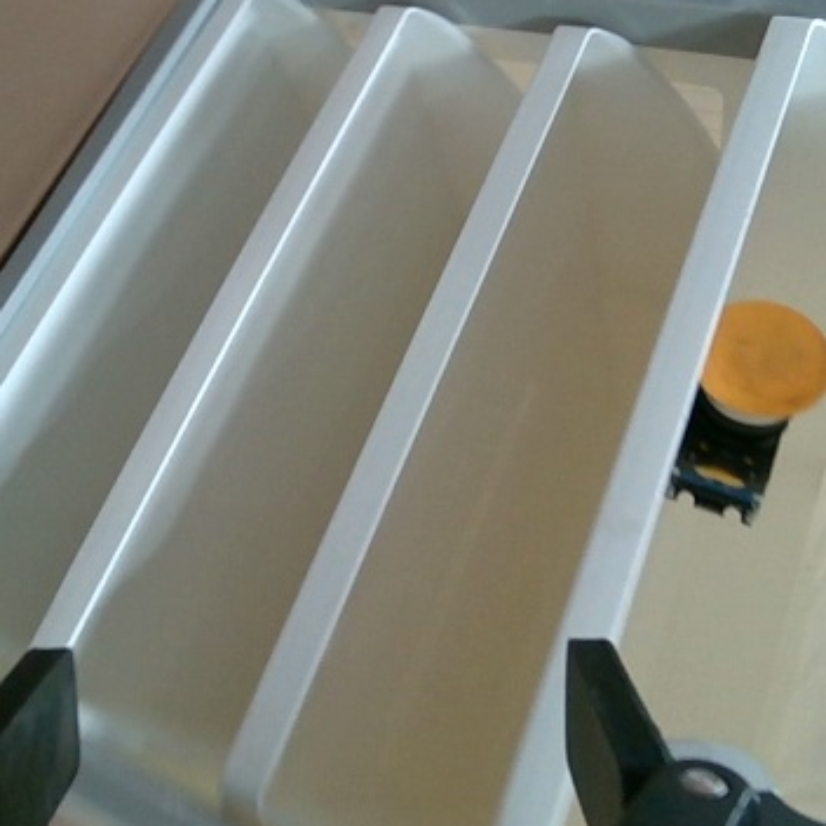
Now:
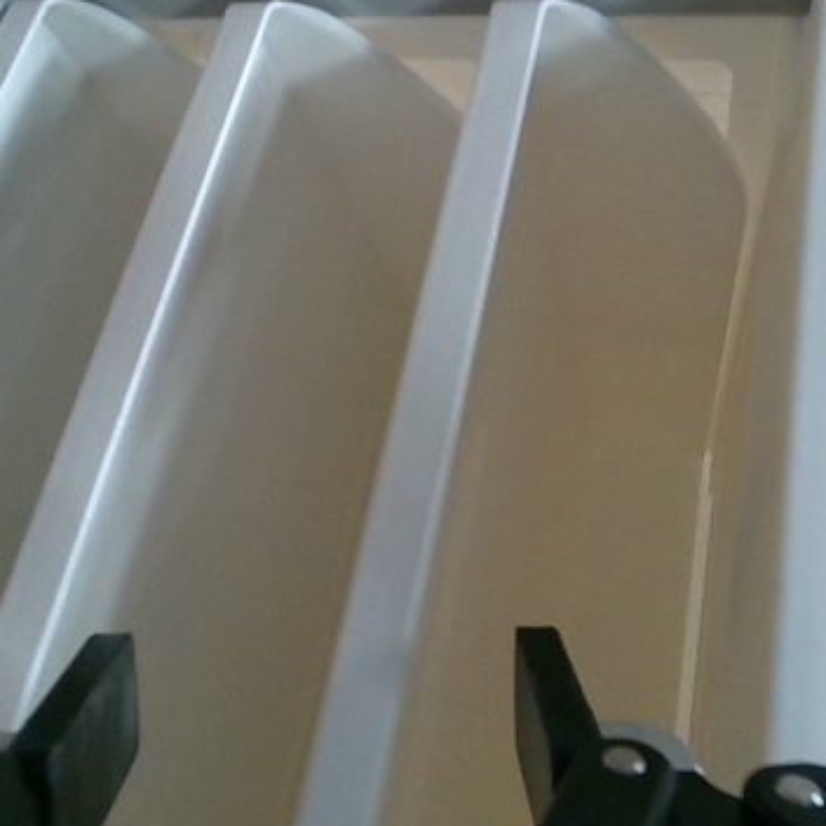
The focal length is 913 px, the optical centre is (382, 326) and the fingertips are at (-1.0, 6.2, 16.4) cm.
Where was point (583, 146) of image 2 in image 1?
[609, 139]
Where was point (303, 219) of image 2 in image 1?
[405, 162]
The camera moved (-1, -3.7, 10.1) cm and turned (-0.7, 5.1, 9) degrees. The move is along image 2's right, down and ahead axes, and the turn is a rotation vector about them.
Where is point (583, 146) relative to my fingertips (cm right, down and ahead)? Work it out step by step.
In image 1: (609, 139)
Lens distortion: small
Without the rotation = (609, 139) rotated by (0.7, -5.1, -9) degrees = (493, 104)
Shift in x = 493 - 583 = -90 px
Pixels from centre = 493 - 382 = 111 px
Depth = (focal length * move right - pixels from centre * move ahead) / shift = (913 * (-1) - 111 * 10.1) / (-90) = (-913 - 1121.1) / (-90) = -2034.1 / (-90) = 22.6 cm
Right of the camera = (x - centre x) * depth / focal length = (583 - 382) * 22.6 / 913 = 5.0 cm
Down from the camera = (y - centre y) * depth / focal length = (146 - 326) * 22.6 / 913 = -4.5 cm
Offset = (right, down, depth) - fingertips = (5.0, -4.5, 22.6) - (-1.0, 6.2, 16.4) = (6.0, -10.7, 6.2) cm
Between the fingers? no
